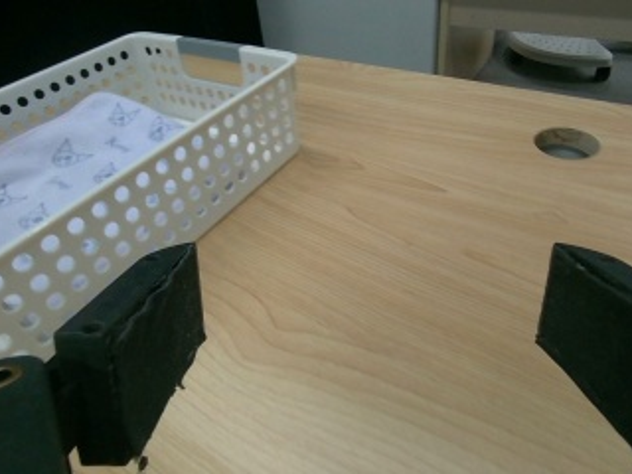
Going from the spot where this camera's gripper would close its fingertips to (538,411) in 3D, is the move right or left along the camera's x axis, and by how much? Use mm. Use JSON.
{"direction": "right", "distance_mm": 90}

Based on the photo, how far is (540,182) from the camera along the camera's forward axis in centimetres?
31.0

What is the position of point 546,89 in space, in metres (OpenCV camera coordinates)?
(0.853, -0.546, 1.548)

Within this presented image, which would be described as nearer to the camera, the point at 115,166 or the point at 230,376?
the point at 230,376

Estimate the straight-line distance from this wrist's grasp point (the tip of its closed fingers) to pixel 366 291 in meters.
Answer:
0.150

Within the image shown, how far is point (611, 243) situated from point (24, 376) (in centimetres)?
30.1

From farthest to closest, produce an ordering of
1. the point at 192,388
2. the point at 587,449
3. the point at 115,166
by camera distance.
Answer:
the point at 115,166, the point at 192,388, the point at 587,449

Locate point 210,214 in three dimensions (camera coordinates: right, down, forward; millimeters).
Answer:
(-75, -16, 311)

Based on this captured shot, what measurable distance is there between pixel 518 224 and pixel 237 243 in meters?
0.193

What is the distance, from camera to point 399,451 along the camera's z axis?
0.190 m

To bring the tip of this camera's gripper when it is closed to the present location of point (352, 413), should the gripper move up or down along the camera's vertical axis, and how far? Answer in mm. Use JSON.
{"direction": "down", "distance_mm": 78}

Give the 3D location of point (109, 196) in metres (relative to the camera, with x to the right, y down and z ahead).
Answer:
(-0.111, -0.022, 0.235)

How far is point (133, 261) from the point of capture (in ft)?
0.874

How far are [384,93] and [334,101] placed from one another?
0.053 meters

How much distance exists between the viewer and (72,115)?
1.264ft

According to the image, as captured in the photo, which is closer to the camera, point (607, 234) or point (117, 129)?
point (607, 234)

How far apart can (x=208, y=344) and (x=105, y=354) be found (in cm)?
19.1

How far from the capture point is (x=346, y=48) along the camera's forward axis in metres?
1.502

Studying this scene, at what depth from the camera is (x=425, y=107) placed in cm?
41.3

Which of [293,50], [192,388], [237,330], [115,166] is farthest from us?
[293,50]

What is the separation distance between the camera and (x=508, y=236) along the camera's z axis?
276 millimetres

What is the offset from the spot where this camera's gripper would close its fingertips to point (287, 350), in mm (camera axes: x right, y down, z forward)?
(-29, 56, 124)

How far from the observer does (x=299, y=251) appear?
0.291 metres

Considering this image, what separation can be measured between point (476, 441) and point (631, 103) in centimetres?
167.4

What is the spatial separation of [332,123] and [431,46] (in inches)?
44.72

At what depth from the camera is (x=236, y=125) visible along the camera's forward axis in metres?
0.298
